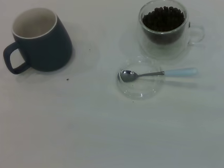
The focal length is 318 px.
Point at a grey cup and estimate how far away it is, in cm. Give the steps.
Location: (41, 49)
Edge pixels: (34, 8), (39, 71)
Apparent size = sqrt((39 - 34)^2 + (71 - 8)^2) = 63 px
True size ≈ 10.9 cm
Distance = focal length * true size / apparent size = 318 * 10.9 / 63 = 55.0 cm
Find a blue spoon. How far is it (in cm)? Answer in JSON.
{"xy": [158, 74], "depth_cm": 58.6}
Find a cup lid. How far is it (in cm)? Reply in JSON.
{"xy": [138, 89], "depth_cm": 57.1}
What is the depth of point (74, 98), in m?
0.57
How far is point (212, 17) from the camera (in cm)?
65.6
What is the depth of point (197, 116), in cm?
53.7
